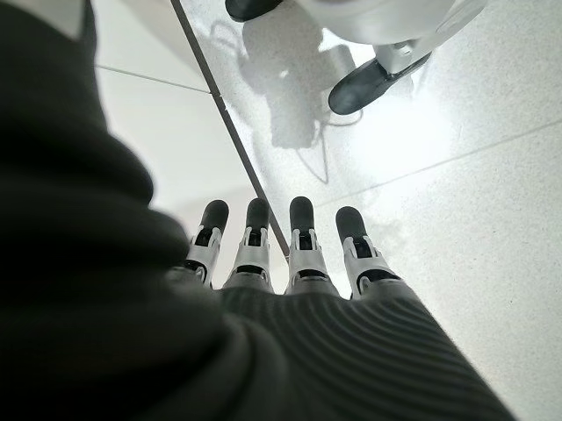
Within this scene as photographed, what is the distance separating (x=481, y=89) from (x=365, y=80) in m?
0.20

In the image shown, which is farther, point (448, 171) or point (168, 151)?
point (448, 171)

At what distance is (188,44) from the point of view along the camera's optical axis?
45.9 centimetres

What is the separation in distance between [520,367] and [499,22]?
2.075 ft

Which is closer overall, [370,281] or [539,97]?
[370,281]

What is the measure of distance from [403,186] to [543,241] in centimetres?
26.4

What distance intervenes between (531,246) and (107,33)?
2.457ft

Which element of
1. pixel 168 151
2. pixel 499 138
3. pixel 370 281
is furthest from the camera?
pixel 499 138

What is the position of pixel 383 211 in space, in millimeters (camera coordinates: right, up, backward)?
(250, 2, -518)

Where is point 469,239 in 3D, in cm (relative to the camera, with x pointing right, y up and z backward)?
(40.2, -5.0, -49.2)

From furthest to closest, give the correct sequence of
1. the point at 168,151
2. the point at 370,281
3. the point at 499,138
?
the point at 499,138 → the point at 168,151 → the point at 370,281

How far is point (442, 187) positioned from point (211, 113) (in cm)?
44.4

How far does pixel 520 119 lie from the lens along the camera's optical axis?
42.9 centimetres

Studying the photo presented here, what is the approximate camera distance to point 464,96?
0.45 metres

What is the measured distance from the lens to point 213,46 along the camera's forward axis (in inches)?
20.66

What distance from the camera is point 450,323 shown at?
520 mm

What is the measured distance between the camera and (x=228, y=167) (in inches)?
17.34

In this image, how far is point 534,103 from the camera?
417 mm

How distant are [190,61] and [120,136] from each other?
246 millimetres

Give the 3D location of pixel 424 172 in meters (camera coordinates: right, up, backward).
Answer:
(0.314, 0.076, -0.490)

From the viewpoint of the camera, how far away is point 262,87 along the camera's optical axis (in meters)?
0.52

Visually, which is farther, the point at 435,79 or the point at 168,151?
the point at 435,79

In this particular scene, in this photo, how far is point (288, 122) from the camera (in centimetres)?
52.7
